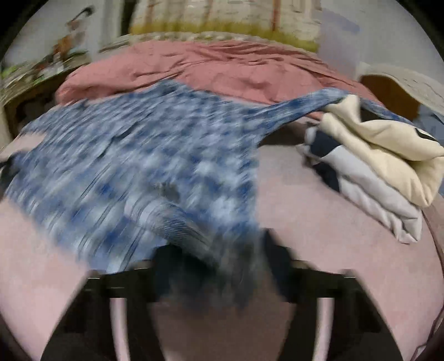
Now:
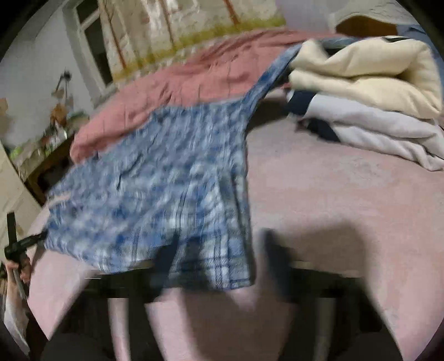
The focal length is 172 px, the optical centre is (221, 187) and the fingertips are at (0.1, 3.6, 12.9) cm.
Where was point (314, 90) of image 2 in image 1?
[339, 141]
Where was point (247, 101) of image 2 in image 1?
[270, 117]
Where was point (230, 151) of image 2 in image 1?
[242, 162]
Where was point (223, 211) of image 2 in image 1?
[230, 227]
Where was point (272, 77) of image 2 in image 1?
[304, 107]
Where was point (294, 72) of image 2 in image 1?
[328, 115]
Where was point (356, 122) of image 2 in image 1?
[360, 183]
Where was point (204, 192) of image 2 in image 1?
[212, 199]
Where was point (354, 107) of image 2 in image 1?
[364, 171]
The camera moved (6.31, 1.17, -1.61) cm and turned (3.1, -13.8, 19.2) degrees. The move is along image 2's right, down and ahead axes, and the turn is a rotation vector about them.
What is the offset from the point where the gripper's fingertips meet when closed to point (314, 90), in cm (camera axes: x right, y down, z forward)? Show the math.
Match in image 1: (339, 141)
Lens distortion: noticeable, but triangulation still works here
With the camera's turn undone = (339, 141) rotated by (-3.1, 13.8, -19.2) degrees = (382, 91)
Parallax in x = 382 − 314 = 68 px
Pixels from centre = 382 − 221 = 161 px
Depth = (focal length × move right − pixels from centre × move ahead) ÷ parallax = (172 × 6.31 − 161 × (-1.61)) ÷ 68 = (1085.32 − (-259.21)) ÷ 68 = 1344.53 ÷ 68 = 19.8 cm
Right of the camera ≈ 14.0 cm
Down from the camera ≈ -14.4 cm
Offset = (right, down, depth) − fingertips = (14.0, -14.4, 19.8) − (0.1, 3.6, 12.9) = (13.9, -18.0, 6.9) cm
Would the fingertips close on that exact spot? no
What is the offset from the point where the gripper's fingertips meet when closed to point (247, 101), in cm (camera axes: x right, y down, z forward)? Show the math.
Match in image 1: (270, 117)
Lens distortion: noticeable, but triangulation still works here
With the camera's turn undone = (270, 117) rotated by (-3.1, 13.8, -19.2) degrees = (289, 102)
Parallax in x = 289 − 247 = 42 px
Pixels from centre = 289 − 221 = 68 px
Depth = (focal length × move right − pixels from centre × move ahead) ÷ parallax = (172 × 6.31 − 68 × (-1.61)) ÷ 42 = (1085.32 − (-109.48)) ÷ 42 = 1194.8 ÷ 42 = 28.4 cm
Right of the camera ≈ 4.9 cm
Down from the camera ≈ -15.8 cm
Offset = (right, down, depth) − fingertips = (4.9, -15.8, 28.4) − (0.1, 3.6, 12.9) = (4.8, -19.4, 15.5) cm
Would the fingertips close on that exact spot? no
